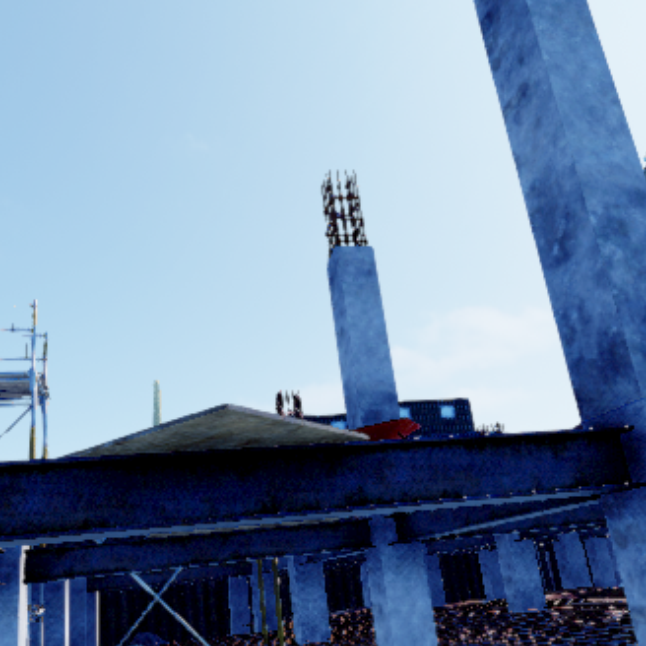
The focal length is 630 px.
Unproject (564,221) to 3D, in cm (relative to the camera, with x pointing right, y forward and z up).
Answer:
(178, 478, 72)

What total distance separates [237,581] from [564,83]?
20.3 meters

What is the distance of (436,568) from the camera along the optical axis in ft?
60.3

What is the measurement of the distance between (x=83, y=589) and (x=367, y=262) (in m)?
11.9

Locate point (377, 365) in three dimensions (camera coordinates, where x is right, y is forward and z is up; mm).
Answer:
(788, 9268, -666)

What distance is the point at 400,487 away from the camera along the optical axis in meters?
3.64

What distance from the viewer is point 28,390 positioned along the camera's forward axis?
11.9 meters

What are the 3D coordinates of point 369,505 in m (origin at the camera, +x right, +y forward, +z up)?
(0.26, 3.54, -1.06)

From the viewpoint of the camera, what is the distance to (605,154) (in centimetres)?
482

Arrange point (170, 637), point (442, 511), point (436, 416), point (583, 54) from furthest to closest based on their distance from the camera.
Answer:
1. point (436, 416)
2. point (170, 637)
3. point (442, 511)
4. point (583, 54)

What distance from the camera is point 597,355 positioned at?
4.41 m

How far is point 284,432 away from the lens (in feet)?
10.2

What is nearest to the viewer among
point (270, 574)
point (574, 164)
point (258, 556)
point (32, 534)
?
point (32, 534)

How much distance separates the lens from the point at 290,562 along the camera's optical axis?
1287cm

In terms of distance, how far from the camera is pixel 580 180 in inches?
183

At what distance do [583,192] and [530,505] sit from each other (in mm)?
2707

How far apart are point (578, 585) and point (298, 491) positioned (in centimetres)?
1929

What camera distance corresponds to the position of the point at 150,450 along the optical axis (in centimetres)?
313

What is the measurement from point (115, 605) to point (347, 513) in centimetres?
2465

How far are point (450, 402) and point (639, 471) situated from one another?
34.2 m

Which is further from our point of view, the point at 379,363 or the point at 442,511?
the point at 379,363

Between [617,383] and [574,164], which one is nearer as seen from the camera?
[617,383]

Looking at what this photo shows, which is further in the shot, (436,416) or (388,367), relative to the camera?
(436,416)
